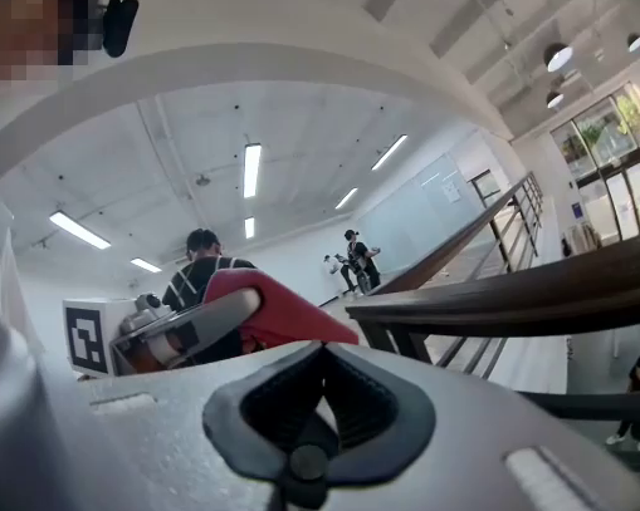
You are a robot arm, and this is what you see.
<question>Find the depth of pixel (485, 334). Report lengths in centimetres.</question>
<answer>It's about 21 centimetres away.</answer>
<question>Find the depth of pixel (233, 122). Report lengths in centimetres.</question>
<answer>It's about 225 centimetres away.</answer>
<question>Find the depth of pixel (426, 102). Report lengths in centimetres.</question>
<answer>It's about 131 centimetres away.</answer>
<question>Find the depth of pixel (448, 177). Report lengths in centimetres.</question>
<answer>It's about 374 centimetres away.</answer>
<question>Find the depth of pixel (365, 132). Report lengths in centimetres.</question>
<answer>It's about 384 centimetres away.</answer>
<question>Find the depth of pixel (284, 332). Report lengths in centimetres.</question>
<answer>It's about 18 centimetres away.</answer>
